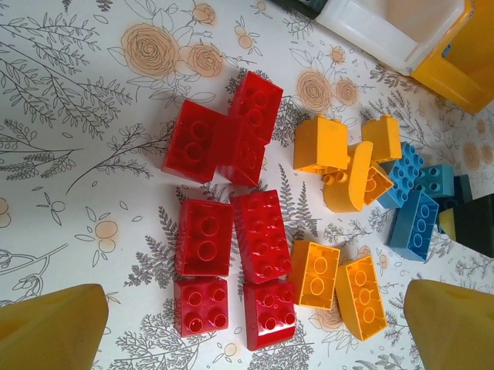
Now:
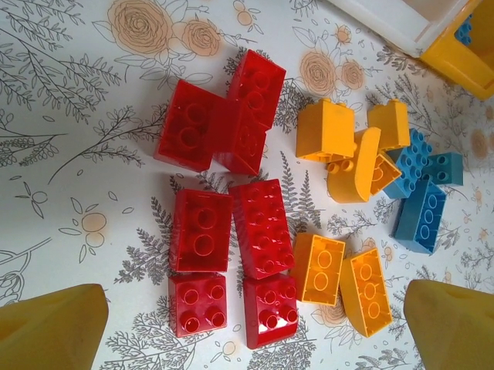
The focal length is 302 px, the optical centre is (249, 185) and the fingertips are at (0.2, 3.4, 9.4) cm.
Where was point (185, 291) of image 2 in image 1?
[189, 294]
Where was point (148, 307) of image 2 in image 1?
[155, 309]
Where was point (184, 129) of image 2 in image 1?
[189, 144]
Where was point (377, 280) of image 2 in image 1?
[372, 286]
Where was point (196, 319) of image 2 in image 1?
[199, 320]
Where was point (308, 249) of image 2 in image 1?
[305, 255]
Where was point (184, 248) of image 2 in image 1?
[188, 253]
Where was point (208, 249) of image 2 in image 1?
[210, 254]
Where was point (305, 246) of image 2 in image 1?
[302, 253]
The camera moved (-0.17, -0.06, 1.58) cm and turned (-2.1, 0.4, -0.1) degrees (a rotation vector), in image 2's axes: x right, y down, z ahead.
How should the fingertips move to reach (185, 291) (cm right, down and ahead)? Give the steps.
Same point in image 1: (189, 294)
Lens distortion: small
With the camera's turn undone = (189, 294) rotated by (2.1, -0.4, 0.1) degrees = (187, 282)
Shift in y = 282 - 291 = -9 px, too small to triangulate
Depth by eye ≈ 17.2 cm
Right of the camera = (x - centre x) · depth / focal length = (185 - 249) · 17.2 / 302 = -3.6 cm
Down from the camera = (y - centre y) · depth / focal length = (291 - 185) · 17.2 / 302 = 6.0 cm
From the fingertips = (right, down, depth) - fingertips = (-3.6, 6.0, 17.2) - (0.2, 3.4, 9.4) = (-3.8, 2.6, 7.8) cm
Between the fingers? no
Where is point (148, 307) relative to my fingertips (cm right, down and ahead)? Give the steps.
Same point in image 1: (155, 309)
Lens distortion: small
With the camera's turn undone = (155, 309) rotated by (2.1, -0.4, 0.1) degrees = (154, 296)
Shift in y = 296 - 307 = -11 px
Pixels from centre = 296 - 185 = 111 px
Depth = (focal length · move down - pixels from centre · move ahead) / shift = (302 · (-0.06) - 111 · 1.58) / (-11) = (-18.12 - 175.38) / (-11) = -193.5 / (-11) = 17.6 cm
Right of the camera = (x - centre x) · depth / focal length = (148 - 249) · 17.6 / 302 = -5.9 cm
Down from the camera = (y - centre y) · depth / focal length = (307 - 185) · 17.6 / 302 = 7.1 cm
From the fingertips = (right, down, depth) - fingertips = (-5.9, 7.1, 17.6) - (0.2, 3.4, 9.4) = (-6.1, 3.7, 8.2) cm
Between the fingers? no
